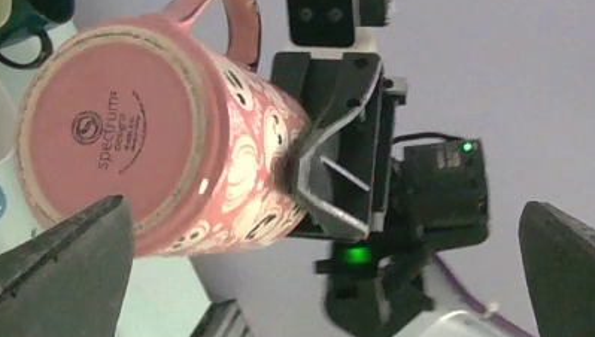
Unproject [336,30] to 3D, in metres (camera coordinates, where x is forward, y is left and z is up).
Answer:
(0.381, -0.024, 0.083)

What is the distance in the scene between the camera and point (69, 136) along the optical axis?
0.215 metres

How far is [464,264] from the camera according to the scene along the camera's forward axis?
0.834m

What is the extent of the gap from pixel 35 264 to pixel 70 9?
59.9cm

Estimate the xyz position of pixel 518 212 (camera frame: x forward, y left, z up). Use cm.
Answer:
(79.9, -28.0, -5.5)

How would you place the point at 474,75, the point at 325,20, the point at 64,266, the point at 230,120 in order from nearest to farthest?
the point at 64,266 → the point at 230,120 → the point at 325,20 → the point at 474,75

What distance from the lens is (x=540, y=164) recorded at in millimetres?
777

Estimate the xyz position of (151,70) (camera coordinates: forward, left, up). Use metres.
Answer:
(0.211, 0.047, 0.032)

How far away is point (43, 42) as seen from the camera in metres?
0.616

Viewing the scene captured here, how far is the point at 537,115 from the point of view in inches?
29.82

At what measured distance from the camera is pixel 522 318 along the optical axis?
0.840 m

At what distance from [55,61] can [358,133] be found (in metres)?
0.163

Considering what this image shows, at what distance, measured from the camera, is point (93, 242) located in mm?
120

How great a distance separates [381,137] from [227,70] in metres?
0.150

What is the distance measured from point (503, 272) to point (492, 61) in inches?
10.86

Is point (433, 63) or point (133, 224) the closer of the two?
point (133, 224)

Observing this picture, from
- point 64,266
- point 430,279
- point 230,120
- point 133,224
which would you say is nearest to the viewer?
point 64,266

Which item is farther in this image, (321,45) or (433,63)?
(433,63)

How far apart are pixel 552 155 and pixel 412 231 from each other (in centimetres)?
42.3

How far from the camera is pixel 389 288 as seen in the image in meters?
0.436

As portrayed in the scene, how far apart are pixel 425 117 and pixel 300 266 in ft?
0.922

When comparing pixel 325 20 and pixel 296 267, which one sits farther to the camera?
pixel 296 267

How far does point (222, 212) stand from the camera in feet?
0.739
